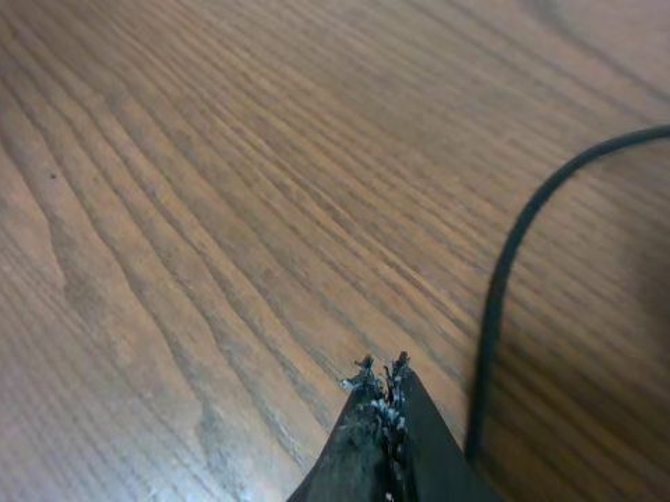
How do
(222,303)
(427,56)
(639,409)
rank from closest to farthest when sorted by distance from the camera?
(639,409)
(222,303)
(427,56)

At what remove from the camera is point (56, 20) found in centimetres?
25.9

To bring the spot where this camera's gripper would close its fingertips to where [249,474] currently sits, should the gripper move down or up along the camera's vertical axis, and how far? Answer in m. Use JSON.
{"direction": "down", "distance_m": 0.035}

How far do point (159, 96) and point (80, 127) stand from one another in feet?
0.13

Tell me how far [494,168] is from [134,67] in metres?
0.18

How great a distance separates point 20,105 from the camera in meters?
0.23

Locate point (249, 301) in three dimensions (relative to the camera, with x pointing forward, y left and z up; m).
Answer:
(0.168, 0.031, -0.019)

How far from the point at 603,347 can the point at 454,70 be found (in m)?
0.13

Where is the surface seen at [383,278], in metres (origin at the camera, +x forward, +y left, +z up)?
(0.162, -0.018, -0.010)

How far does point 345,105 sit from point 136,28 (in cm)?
12.9

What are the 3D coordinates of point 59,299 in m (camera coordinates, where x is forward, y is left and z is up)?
(0.184, 0.106, -0.019)

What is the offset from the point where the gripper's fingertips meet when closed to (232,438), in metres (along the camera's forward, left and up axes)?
(0.055, 0.041, -0.026)

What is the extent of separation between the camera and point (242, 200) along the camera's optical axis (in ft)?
0.61

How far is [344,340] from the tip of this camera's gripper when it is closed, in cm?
6.1

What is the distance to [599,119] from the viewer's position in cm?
17.3

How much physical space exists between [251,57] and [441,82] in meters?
0.09

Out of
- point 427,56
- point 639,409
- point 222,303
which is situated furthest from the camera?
point 427,56

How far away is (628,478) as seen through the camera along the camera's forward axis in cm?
12.3

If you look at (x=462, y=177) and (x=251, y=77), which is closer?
(x=462, y=177)

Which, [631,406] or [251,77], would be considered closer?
[631,406]

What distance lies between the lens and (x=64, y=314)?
0.592 feet

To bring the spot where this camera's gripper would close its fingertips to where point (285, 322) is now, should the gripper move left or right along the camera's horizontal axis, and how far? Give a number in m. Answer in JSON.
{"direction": "left", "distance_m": 0.025}

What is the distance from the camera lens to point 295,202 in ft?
0.60

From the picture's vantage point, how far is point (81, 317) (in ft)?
0.58

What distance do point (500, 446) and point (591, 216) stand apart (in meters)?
0.09

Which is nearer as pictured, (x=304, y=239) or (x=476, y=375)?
(x=476, y=375)

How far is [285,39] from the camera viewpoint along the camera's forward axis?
0.730 feet
